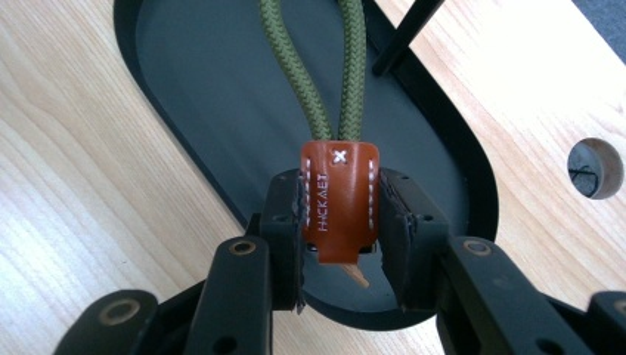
Which is at less depth: the spot at column 118, row 274 or the spot at column 521, row 114?
The spot at column 118, row 274.
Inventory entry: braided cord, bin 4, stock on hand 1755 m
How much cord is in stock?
1755 m
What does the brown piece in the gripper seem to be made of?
Leather, by the look of it
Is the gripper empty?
No, it is holding something.
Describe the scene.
A black two-fingered gripper is over a light wood-grain tabletop, holding a brown stitched piece attached to a green cord. Beneath it is a dark tray with rounded ends. A round hole in the table is visible at the right.
Which is the more distant of the tray near column 192, row 89 and the spot at column 594, row 181?
The spot at column 594, row 181.
